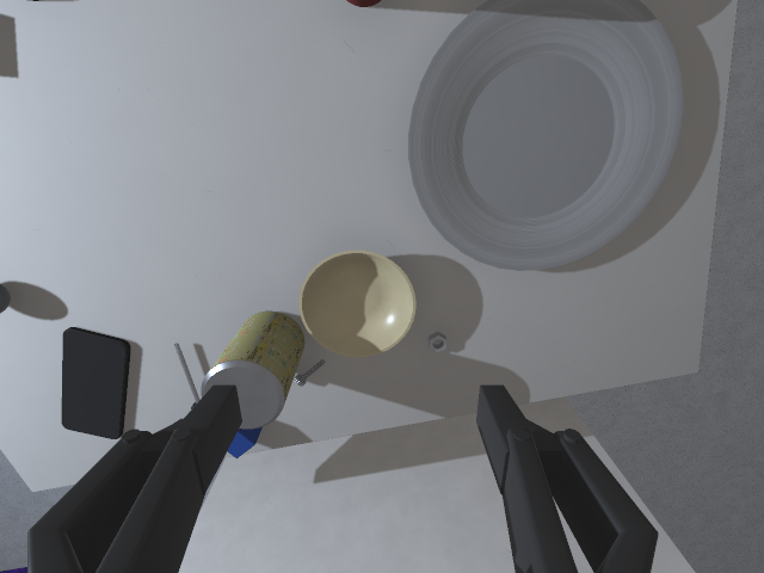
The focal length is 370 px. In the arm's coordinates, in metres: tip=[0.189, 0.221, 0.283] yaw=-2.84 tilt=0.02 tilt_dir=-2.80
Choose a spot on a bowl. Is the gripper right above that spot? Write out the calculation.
Bowl: at (357, 303)
Going straight down, the gripper lands at: (370, 237)
Offset right in the image ≈ -0.016 m
Offset up in the image ≈ -0.074 m
Image right, in the arm's axes = (cos(yaw), sin(yaw)) = (cos(-2.84), sin(-2.84)) = (-0.955, -0.297)
Image up, in the arm's axes = (-sin(yaw), cos(yaw)) = (0.297, -0.955)
Move = offset right * image right + offset up * image up = -0.016 * (-0.955, -0.297) + (-0.074) * (0.297, -0.955) = (-0.007, 0.075) m
New position = tip + move = (0.189, 0.221) + (-0.007, 0.075) = (0.182, 0.296) m
Length of the move = sqrt((-0.007)^2 + 0.075^2) = 0.075 m
Lined up (within 0.02 m)? 0.075 >= 0.02, so no
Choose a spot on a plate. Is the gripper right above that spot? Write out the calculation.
Plate: at (544, 128)
Going straight down, the gripper lands at: (370, 237)
Offset right in the image ≈ 0.166 m
Offset up in the image ≈ 0.106 m
Image right, in the arm's axes = (cos(yaw), sin(yaw)) = (cos(-2.84), sin(-2.84)) = (-0.955, -0.297)
Image up, in the arm's axes = (-sin(yaw), cos(yaw)) = (0.297, -0.955)
Move = offset right * image right + offset up * image up = 0.166 * (-0.955, -0.297) + 0.106 * (0.297, -0.955) = (-0.127, -0.151) m
New position = tip + move = (0.189, 0.221) + (-0.127, -0.151) = (0.062, 0.070) m
Length of the move = sqrt((-0.127)^2 + (-0.151)^2) = 0.197 m
Lined up (within 0.02 m)? 0.197 >= 0.02, so no
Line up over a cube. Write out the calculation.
Cube: at (244, 441)
Going straight down, the gripper lands at: (370, 237)
Offset right in the image ≈ -0.152 m
Offset up in the image ≈ -0.237 m
Image right, in the arm's axes = (cos(yaw), sin(yaw)) = (cos(-2.84), sin(-2.84)) = (-0.955, -0.297)
Image up, in the arm's axes = (-sin(yaw), cos(yaw)) = (0.297, -0.955)
Move = offset right * image right + offset up * image up = -0.152 * (-0.955, -0.297) + (-0.237) * (0.297, -0.955) = (0.075, 0.271) m
New position = tip + move = (0.189, 0.221) + (0.075, 0.271) = (0.264, 0.492) m
Length of the move = sqrt(0.075^2 + 0.271^2) = 0.281 m
Lined up already (within 0.02 m)? 0.281 >= 0.02, so no
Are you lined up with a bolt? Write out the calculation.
Bolt: at (302, 377)
Going straight down, the gripper lands at: (370, 237)
Offset right in the image ≈ -0.082 m
Offset up in the image ≈ -0.167 m
Image right, in the arm's axes = (cos(yaw), sin(yaw)) = (cos(-2.84), sin(-2.84)) = (-0.955, -0.297)
Image up, in the arm's axes = (-sin(yaw), cos(yaw)) = (0.297, -0.955)
Move = offset right * image right + offset up * image up = -0.082 * (-0.955, -0.297) + (-0.167) * (0.297, -0.955) = (0.029, 0.184) m
New position = tip + move = (0.189, 0.221) + (0.029, 0.184) = (0.218, 0.405) m
Length of the move = sqrt(0.029^2 + 0.184^2) = 0.186 m
Lined up (within 0.02 m)? 0.186 >= 0.02, so no
